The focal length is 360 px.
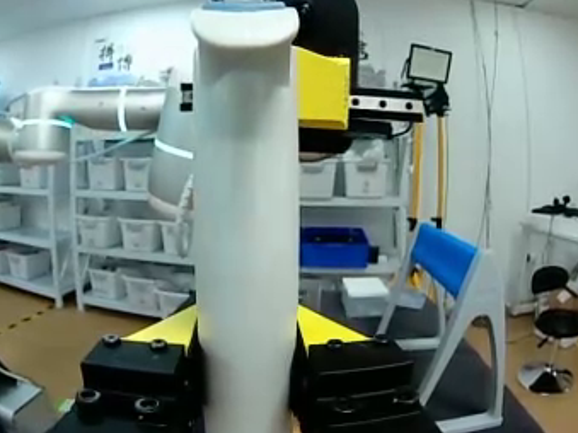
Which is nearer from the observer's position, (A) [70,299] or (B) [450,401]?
(B) [450,401]

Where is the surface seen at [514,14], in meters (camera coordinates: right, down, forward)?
(2.112, -1.716, 2.405)

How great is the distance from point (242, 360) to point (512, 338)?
8.863ft

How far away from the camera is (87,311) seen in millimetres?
2453

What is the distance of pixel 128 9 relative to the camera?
2642mm

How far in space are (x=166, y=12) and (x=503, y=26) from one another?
3010 millimetres

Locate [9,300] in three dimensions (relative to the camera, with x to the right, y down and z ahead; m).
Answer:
(-2.301, 0.795, 2.298)

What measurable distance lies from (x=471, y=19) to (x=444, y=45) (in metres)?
0.407

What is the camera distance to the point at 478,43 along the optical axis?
2.470 metres

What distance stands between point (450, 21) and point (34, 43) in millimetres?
4050

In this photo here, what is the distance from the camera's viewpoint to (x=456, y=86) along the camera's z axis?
99.71 inches

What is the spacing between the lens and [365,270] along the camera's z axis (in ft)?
7.093

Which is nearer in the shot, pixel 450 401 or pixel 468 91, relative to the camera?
pixel 450 401

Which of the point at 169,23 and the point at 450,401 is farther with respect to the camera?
the point at 169,23

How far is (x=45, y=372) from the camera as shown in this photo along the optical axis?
1.523 metres

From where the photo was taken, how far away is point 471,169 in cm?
259.4

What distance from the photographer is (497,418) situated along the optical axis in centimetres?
39.9
